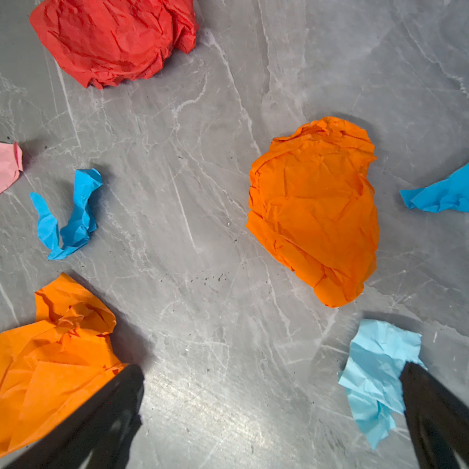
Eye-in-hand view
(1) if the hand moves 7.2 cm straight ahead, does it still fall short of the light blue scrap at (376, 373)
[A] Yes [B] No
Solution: B
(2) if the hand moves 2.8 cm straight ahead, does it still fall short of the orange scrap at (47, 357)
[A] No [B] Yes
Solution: B
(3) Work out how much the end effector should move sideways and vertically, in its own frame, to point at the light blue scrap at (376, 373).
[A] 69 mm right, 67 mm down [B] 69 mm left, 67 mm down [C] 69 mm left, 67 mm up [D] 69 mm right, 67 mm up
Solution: A
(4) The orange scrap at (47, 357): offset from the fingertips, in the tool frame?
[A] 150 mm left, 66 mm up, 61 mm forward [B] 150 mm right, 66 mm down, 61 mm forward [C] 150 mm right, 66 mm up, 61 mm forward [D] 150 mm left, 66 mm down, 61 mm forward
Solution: D
